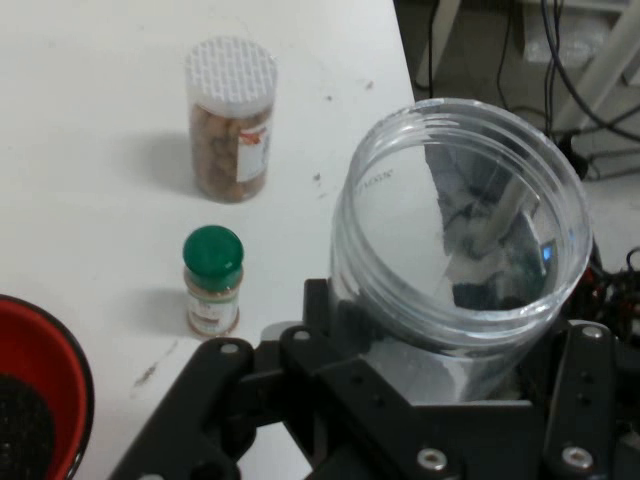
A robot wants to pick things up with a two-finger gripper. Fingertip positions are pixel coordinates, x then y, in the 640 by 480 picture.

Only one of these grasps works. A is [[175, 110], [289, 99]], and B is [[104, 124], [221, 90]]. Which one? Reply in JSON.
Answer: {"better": "A", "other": "finger_hits_object"}

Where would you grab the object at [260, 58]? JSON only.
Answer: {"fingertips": [[171, 94], [289, 102]]}

